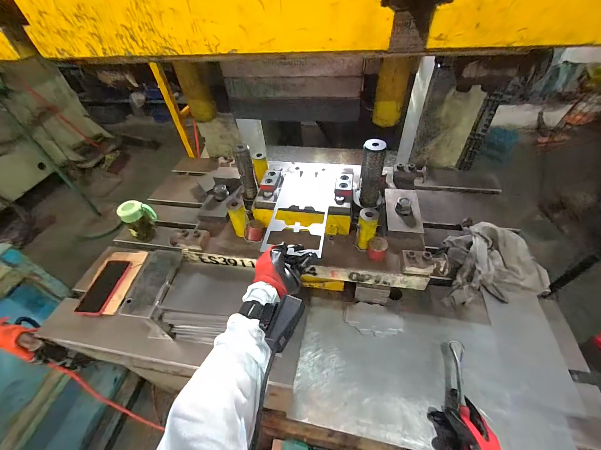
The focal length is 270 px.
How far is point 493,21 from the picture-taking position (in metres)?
0.15

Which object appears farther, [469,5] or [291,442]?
[291,442]

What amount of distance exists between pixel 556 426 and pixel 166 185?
1.28 metres

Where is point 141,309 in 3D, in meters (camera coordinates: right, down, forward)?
(-0.333, 0.178, 0.554)

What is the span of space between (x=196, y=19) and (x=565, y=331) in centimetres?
86.3

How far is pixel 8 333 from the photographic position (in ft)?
2.11

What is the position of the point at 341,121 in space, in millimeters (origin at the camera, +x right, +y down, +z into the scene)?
(241, -620, 1586)

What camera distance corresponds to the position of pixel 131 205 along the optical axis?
2.592 ft

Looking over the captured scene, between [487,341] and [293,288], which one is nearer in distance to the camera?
[293,288]

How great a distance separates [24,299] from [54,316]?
0.31m

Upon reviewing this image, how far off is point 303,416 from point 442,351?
0.32m

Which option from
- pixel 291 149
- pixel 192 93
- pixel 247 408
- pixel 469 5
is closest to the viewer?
pixel 469 5

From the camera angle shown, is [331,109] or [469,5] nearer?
[469,5]

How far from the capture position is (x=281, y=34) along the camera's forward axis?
0.18 meters

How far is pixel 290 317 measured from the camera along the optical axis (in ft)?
1.16

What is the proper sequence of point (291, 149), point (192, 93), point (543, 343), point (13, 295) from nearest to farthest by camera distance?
point (192, 93) → point (543, 343) → point (13, 295) → point (291, 149)

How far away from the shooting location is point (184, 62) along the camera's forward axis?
38.2cm

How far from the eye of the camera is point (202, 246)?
2.061 ft

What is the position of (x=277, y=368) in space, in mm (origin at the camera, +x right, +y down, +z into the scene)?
(-52, 321, 591)

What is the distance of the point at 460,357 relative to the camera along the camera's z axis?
1.762 feet

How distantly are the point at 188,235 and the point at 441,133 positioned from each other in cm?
87.9

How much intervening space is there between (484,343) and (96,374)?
155.0cm

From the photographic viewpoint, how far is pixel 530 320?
601 millimetres
